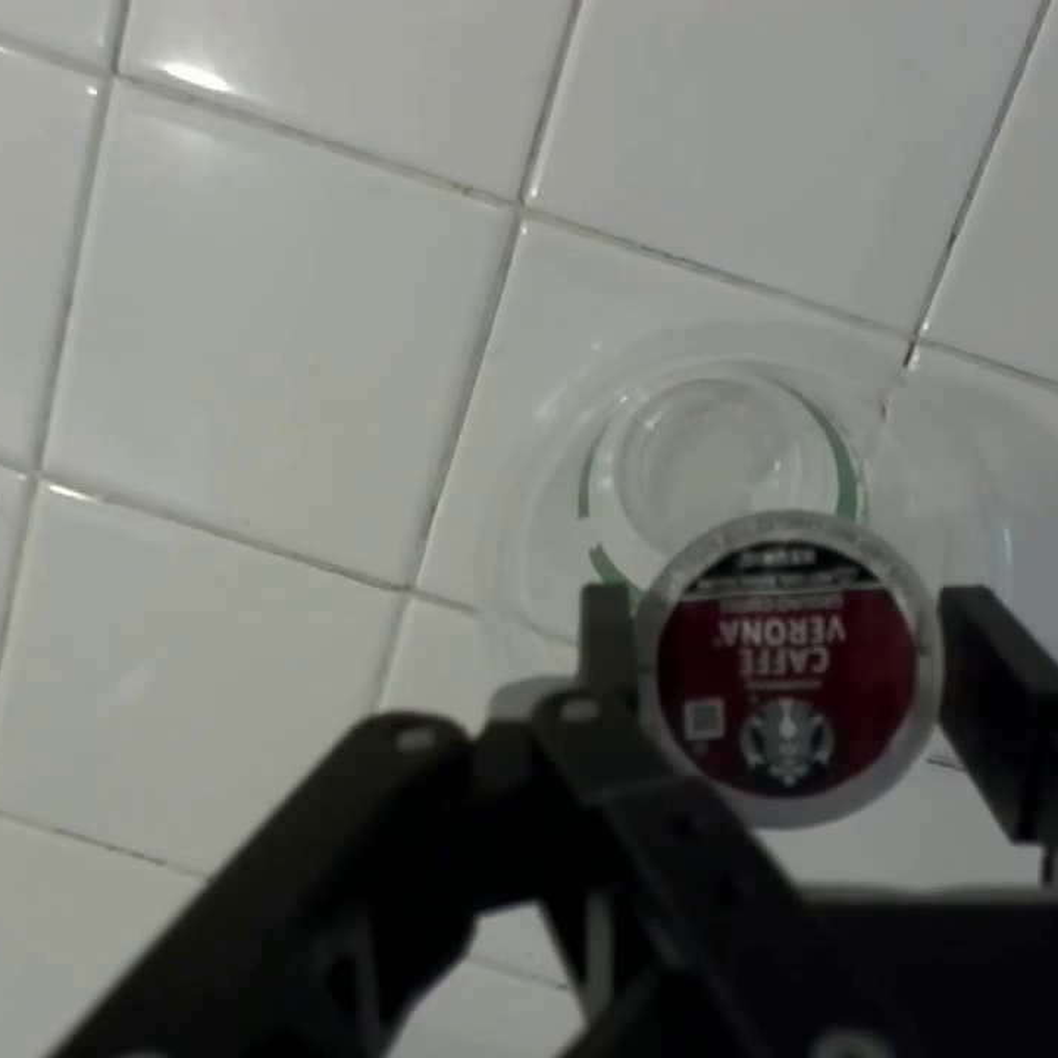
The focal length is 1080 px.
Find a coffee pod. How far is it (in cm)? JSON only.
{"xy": [783, 669], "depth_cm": 17.0}
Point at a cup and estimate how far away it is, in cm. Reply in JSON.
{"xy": [707, 443], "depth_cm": 30.1}
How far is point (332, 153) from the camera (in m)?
0.288
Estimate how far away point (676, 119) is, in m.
0.282
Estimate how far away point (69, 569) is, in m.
0.322
